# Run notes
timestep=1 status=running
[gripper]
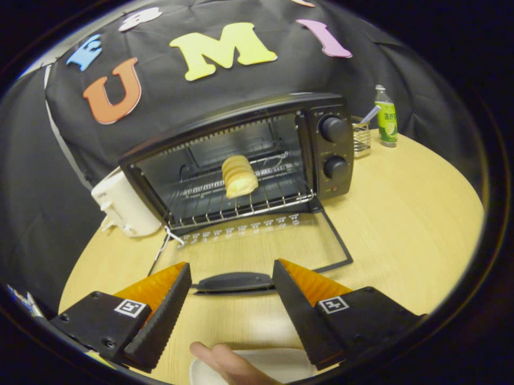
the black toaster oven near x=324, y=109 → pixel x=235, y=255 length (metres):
0.231
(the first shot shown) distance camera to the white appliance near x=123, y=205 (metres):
0.240
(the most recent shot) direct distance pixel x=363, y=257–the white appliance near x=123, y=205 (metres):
0.371
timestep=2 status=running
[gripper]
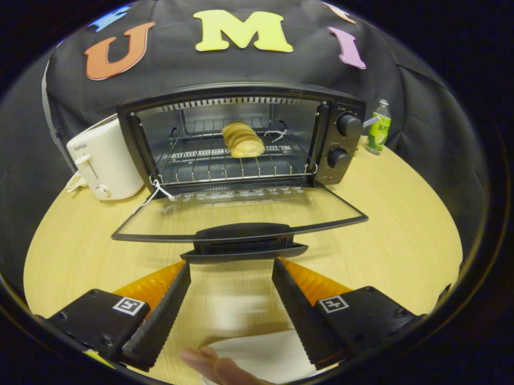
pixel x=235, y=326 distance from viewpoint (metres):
0.121
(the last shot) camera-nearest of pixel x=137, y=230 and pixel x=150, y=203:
pixel x=137, y=230
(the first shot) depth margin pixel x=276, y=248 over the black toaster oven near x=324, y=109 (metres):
0.055
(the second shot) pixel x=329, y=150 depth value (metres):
0.217
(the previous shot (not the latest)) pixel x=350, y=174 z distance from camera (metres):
0.217
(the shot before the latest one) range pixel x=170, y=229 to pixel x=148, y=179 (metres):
0.099
